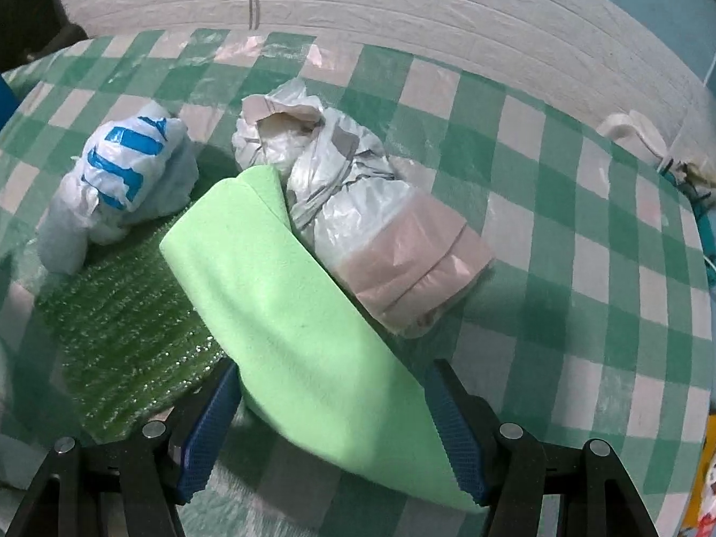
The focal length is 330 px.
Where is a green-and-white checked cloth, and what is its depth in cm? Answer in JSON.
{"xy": [583, 336], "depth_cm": 13.3}
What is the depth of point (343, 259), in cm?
11.0
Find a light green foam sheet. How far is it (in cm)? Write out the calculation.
Position in the image: (319, 375)
Edge pixels: (253, 408), (372, 328)
Apparent span = sqrt((372 - 253)**2 + (408 - 328)**2) = 143 px
Physical span ~ 4.9 cm
Depth = focal length * physical span / apparent span = 330 * 4.9 / 143 = 11.3 cm
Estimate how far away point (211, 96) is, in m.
0.162
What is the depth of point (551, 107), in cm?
15.5
